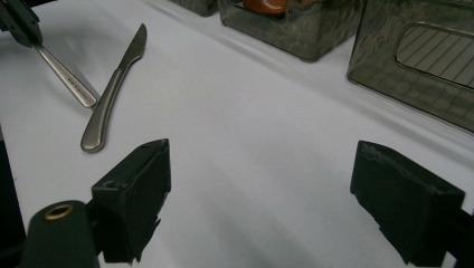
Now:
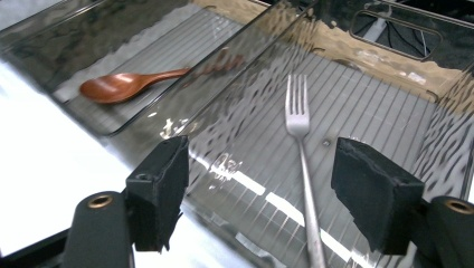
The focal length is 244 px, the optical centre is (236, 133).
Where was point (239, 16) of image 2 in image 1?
out of view
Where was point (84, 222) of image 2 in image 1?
on the gripper
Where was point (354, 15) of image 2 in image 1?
out of view
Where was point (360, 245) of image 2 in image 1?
out of view
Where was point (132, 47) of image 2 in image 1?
out of view
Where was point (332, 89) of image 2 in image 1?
out of view
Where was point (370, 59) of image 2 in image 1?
out of view
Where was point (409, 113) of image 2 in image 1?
out of view
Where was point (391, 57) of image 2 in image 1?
out of view
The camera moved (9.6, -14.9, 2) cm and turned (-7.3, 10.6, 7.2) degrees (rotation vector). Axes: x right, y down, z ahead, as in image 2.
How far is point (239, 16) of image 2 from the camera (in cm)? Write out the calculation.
Match in image 1: out of view, so can't triangulate
Estimated depth ≈ 34.2 cm
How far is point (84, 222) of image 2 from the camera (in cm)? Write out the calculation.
Match in image 1: it moves with the camera, so can't triangulate
Estimated depth ≈ 5.6 cm
